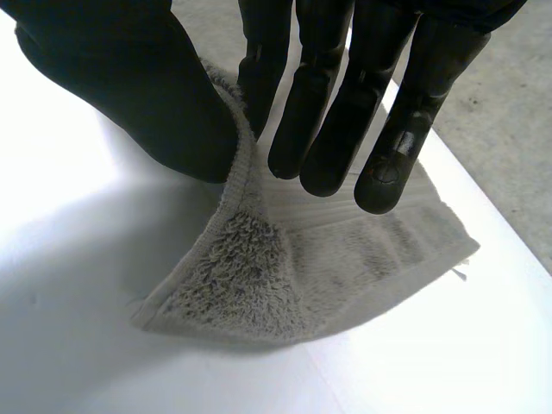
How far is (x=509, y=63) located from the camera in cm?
53.0

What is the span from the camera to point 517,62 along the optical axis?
1.717 feet

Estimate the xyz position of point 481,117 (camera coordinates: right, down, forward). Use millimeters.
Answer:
(353, -146, 570)

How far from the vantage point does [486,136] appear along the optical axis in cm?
57.2

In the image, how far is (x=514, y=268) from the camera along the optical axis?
462mm

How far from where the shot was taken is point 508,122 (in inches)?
21.58

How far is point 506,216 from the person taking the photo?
57.9 cm

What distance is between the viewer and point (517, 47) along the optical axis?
1.700 feet

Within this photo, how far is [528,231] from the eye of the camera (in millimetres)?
565

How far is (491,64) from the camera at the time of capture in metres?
0.54

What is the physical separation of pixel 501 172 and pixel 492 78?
0.16 metres

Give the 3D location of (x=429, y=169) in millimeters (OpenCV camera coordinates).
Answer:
(239, -53, 515)

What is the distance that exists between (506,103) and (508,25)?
11.7 centimetres

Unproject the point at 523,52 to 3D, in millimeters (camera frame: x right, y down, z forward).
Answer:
(384, -233, 515)

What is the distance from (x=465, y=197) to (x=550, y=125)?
16.4 centimetres

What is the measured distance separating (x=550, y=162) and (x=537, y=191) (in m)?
0.05
